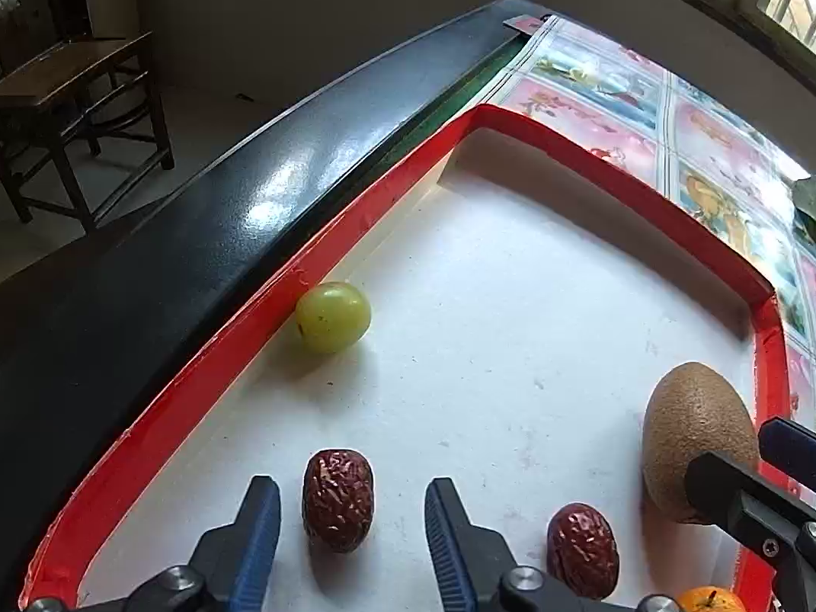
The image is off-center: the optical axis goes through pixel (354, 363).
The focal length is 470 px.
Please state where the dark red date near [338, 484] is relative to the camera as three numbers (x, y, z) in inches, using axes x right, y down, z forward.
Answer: (-0.2, 1.2, 4.9)
